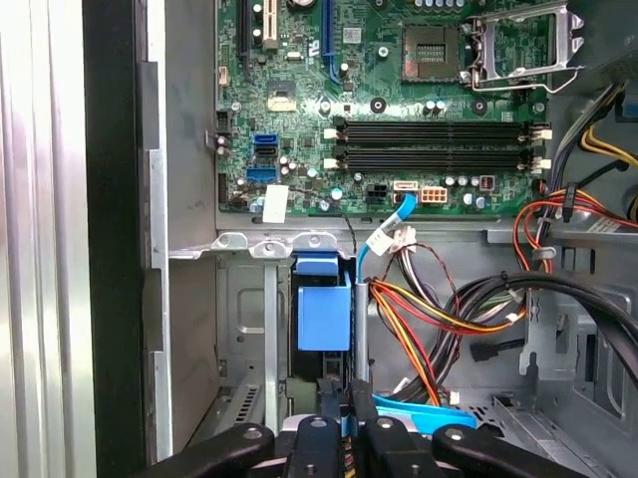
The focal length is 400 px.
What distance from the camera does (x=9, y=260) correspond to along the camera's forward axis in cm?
31.8

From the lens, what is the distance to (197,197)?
0.259m

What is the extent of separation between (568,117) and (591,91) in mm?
22

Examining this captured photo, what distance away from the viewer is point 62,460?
32.8cm

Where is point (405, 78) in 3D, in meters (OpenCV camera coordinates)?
(0.062, -0.121, 0.284)

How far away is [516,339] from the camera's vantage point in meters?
0.305

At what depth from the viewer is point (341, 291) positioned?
15.7 cm

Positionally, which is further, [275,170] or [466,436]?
[275,170]

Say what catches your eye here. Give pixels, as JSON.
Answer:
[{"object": "loose cables", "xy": [429, 319]}]

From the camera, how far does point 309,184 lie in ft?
0.957

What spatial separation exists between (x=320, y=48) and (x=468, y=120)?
0.120m

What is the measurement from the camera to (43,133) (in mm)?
311

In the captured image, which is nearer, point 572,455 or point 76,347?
point 572,455

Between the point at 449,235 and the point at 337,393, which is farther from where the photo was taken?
the point at 449,235

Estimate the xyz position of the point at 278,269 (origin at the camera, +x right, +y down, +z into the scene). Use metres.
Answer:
(-0.017, 0.010, 0.164)

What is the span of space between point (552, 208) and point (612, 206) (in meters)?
0.064

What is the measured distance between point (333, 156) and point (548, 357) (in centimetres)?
19.7

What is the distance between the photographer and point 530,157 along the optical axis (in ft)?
0.899
